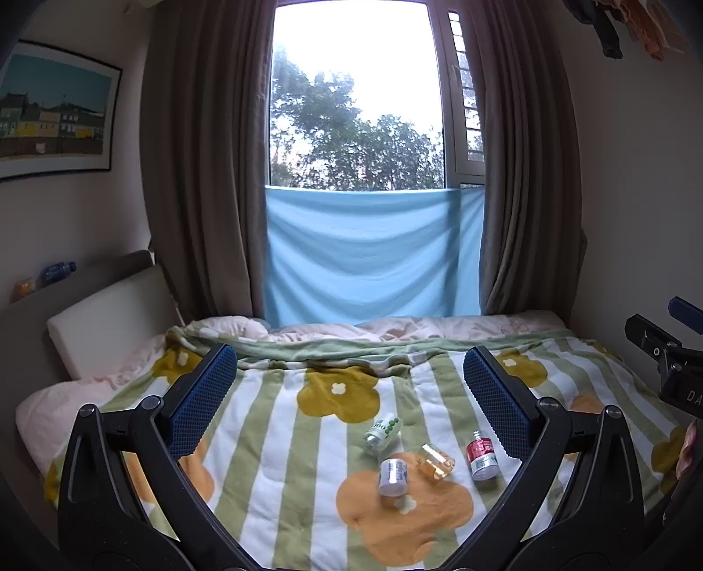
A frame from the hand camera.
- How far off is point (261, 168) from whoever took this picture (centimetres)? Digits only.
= 99.8
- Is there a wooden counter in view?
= nope
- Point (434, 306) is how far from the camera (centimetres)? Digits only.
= 134.9
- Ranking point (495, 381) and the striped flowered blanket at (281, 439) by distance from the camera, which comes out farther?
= striped flowered blanket at (281, 439)
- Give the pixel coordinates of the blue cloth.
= (369, 251)
